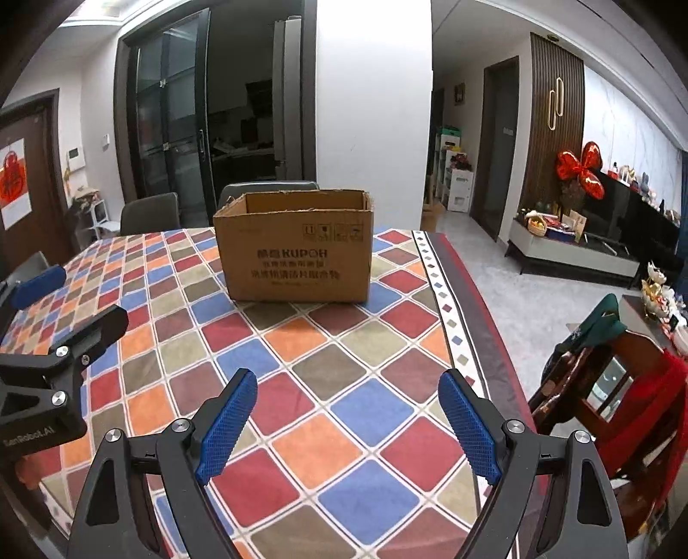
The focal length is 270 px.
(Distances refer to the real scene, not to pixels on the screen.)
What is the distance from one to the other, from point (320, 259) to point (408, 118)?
46.57 inches

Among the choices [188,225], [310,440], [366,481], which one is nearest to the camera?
[366,481]

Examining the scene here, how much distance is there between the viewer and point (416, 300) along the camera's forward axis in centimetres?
43.1

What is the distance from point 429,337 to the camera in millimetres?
360

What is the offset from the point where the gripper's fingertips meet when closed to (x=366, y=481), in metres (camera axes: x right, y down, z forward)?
(0.016, 0.136, 0.073)

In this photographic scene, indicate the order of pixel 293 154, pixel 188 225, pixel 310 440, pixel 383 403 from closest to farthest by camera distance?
pixel 310 440 < pixel 383 403 < pixel 293 154 < pixel 188 225

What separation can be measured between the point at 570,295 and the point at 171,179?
3310 millimetres

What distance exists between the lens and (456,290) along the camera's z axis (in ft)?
1.486

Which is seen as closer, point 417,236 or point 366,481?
point 366,481

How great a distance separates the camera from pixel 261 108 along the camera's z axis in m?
2.827

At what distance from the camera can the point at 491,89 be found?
208.4 cm

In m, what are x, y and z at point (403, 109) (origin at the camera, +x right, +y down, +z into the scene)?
(0.282, -0.950, 1.083)

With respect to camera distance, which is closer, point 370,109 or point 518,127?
point 370,109

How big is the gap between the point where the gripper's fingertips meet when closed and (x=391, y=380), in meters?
0.192

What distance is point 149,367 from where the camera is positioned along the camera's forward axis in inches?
11.59

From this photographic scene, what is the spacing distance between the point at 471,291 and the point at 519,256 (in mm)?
2072

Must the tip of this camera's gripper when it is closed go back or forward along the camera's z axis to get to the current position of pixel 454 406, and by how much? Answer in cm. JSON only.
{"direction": "back", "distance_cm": 3.9}

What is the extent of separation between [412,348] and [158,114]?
6.872 feet

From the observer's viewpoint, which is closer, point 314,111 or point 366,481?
point 366,481

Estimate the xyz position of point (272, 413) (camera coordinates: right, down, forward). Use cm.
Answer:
(-8.2, 12.8, 26.1)

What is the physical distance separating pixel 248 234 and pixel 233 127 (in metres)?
3.812

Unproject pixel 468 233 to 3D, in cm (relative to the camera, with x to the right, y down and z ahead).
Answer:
(132.6, -69.8, 266.5)

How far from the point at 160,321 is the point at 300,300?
0.844 feet

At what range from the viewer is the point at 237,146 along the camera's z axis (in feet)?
10.149

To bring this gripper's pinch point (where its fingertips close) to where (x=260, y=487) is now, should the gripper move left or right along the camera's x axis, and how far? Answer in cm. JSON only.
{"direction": "left", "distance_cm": 8.3}

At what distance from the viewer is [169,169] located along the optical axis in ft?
4.594

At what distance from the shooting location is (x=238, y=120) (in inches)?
114.76
